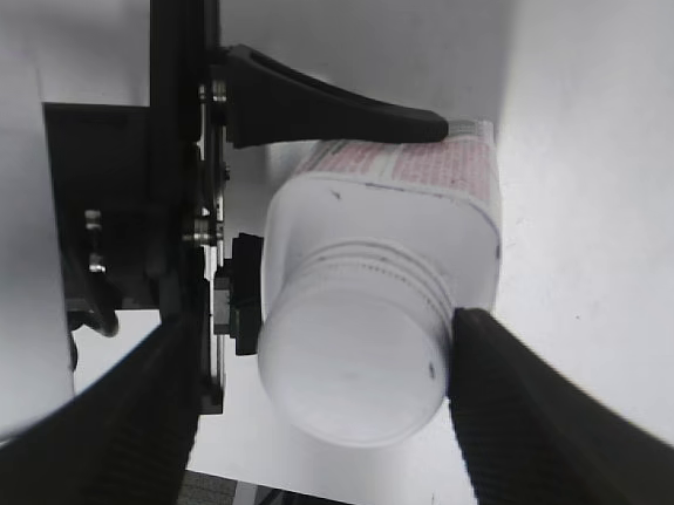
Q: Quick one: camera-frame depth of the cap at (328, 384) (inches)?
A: Estimated at 4.7 inches.
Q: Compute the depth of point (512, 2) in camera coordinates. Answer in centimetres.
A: Close to 18.6 centimetres.
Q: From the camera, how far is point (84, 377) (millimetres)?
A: About 323 millimetres.
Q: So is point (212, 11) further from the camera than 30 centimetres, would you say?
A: No
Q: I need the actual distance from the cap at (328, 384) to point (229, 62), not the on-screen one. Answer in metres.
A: About 0.091 metres apart.
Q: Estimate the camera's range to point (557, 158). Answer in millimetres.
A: About 206 millimetres from the camera.
